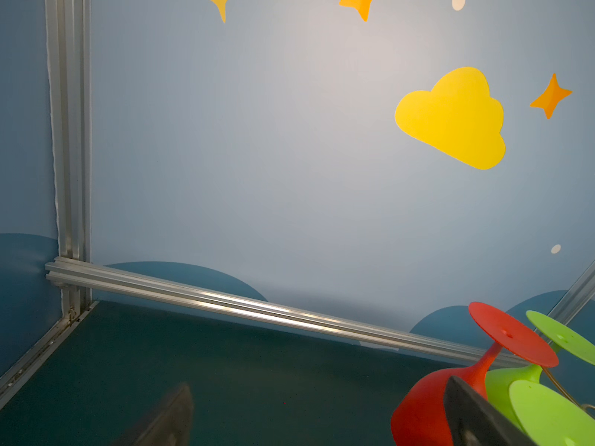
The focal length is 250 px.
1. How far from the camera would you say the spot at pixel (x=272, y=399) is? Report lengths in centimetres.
Approximately 43.3cm
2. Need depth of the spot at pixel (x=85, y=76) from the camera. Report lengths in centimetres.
Approximately 39.8cm
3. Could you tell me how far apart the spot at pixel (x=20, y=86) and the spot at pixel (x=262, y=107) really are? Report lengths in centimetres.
Approximately 29.4cm
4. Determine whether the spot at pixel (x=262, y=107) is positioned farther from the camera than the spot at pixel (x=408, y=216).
No
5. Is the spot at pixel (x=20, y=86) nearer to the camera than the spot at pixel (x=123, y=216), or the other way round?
The spot at pixel (x=20, y=86)
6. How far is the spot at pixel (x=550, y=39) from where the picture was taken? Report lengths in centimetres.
Approximately 41.9cm
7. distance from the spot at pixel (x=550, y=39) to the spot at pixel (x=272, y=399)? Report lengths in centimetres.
Approximately 74.9cm
